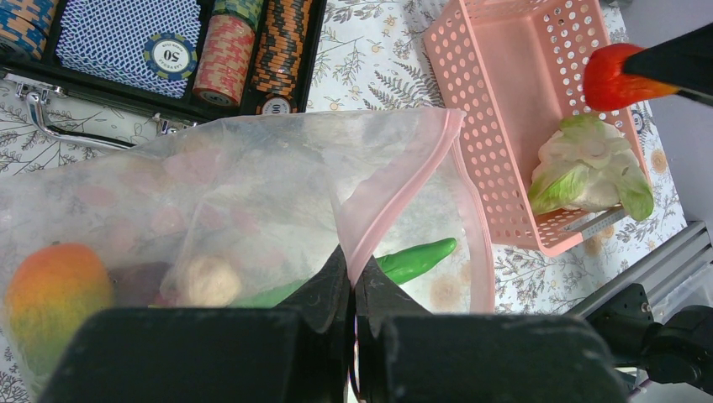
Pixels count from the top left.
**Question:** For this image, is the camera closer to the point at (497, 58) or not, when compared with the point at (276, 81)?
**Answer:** No.

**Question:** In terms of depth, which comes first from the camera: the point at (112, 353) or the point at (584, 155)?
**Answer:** The point at (112, 353) is nearer the lens.

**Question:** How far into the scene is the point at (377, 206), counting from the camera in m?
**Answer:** It's roughly 0.126 metres from the lens.

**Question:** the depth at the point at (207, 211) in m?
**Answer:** About 0.293 metres from the camera.

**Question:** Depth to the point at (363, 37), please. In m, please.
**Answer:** That's 0.403 metres.

